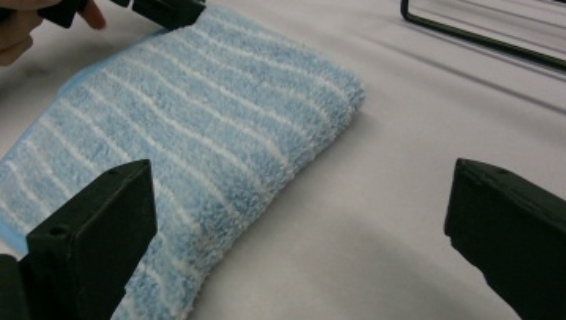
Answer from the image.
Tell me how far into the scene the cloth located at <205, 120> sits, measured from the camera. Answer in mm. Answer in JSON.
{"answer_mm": 168}
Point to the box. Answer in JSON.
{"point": null}
